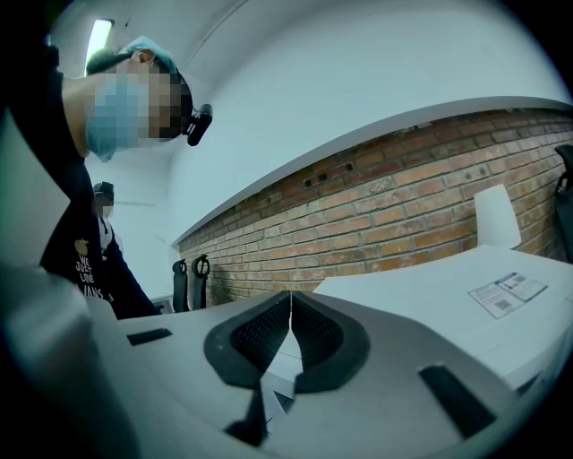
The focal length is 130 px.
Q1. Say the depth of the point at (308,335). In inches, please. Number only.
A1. 2.9

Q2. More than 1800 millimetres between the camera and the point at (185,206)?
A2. Nope

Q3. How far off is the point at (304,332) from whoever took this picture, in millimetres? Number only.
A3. 79

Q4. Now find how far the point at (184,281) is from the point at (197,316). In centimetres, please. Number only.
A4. 167.2

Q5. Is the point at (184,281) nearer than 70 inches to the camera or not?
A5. Yep

